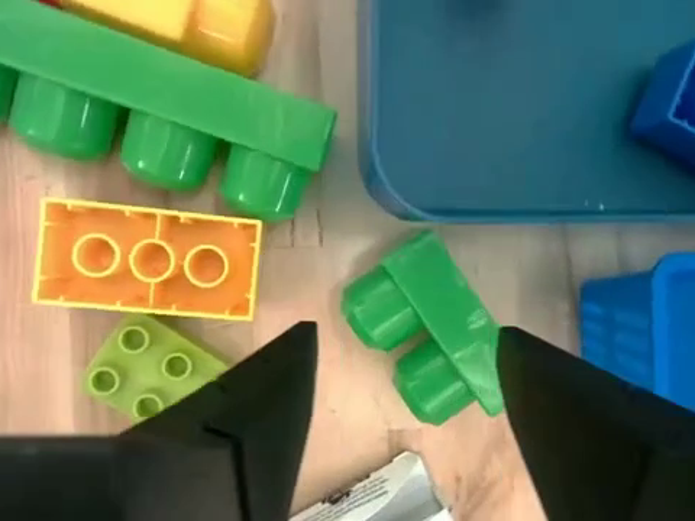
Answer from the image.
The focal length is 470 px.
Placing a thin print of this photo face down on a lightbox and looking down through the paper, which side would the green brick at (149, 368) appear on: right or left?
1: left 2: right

2: right

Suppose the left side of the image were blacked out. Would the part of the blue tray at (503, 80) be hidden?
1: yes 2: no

2: no

